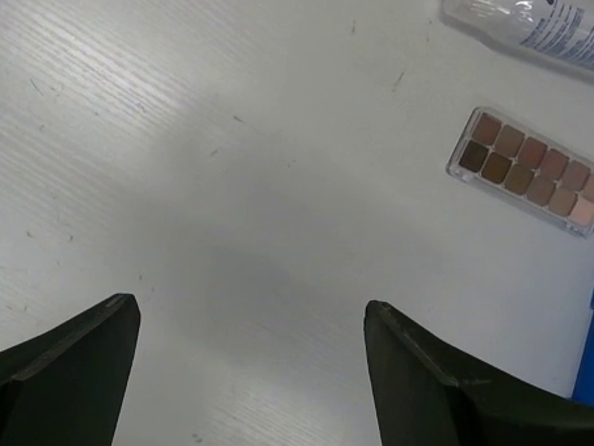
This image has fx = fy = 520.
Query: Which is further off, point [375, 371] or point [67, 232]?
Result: point [67, 232]
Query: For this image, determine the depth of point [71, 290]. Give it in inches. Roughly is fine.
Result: 13
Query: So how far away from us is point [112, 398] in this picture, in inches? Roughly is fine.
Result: 5
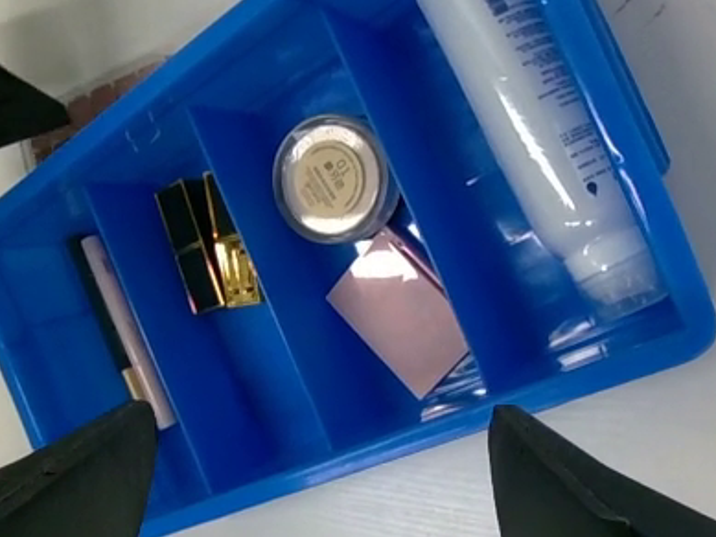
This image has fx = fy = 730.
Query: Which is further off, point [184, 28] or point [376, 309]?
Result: point [184, 28]
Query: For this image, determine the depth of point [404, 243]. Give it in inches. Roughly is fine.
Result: 14
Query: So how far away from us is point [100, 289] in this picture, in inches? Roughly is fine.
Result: 18
